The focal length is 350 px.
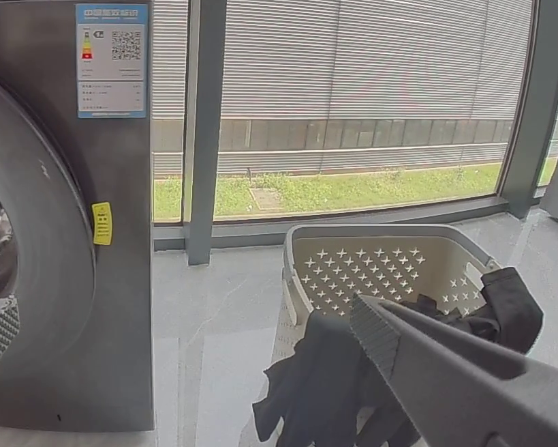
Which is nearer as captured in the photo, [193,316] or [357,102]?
[193,316]

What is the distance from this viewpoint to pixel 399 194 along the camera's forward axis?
4.736 feet

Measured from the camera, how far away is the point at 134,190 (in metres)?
0.35

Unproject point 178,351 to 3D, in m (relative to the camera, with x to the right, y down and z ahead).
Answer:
(-0.214, 0.300, 0.801)

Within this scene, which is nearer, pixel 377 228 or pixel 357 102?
pixel 377 228

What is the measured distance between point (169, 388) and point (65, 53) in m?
0.68

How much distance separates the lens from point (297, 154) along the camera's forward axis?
1.18 meters

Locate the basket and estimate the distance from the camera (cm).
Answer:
[375,264], 74.6 cm

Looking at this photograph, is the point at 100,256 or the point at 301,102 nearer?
the point at 100,256

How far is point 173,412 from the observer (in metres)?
0.67

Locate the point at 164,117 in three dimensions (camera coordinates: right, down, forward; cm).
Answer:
(-31.6, -29.1, 92.7)

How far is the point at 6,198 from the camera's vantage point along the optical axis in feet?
0.92

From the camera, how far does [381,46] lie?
1.08 metres

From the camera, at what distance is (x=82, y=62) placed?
259mm

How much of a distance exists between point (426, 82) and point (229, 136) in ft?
2.48

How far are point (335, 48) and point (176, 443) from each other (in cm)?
108.7

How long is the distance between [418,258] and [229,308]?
0.48 meters

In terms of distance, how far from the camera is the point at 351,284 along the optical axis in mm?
761
